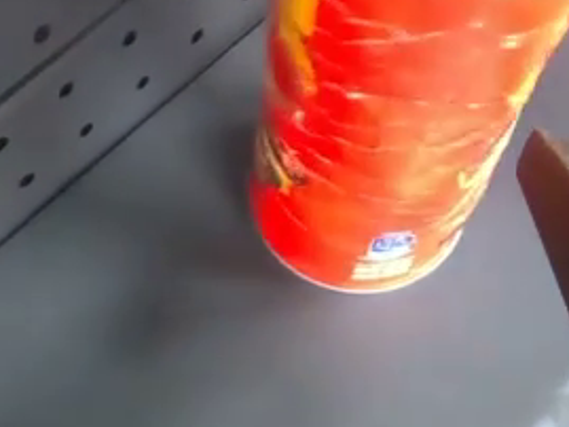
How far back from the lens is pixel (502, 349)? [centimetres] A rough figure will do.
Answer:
21
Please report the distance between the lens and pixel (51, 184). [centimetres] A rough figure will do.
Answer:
21
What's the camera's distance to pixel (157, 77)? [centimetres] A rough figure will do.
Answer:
22
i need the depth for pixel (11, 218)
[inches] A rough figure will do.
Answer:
8
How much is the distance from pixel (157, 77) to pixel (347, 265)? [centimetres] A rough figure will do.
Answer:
9
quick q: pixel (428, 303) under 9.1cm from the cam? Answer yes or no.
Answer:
no
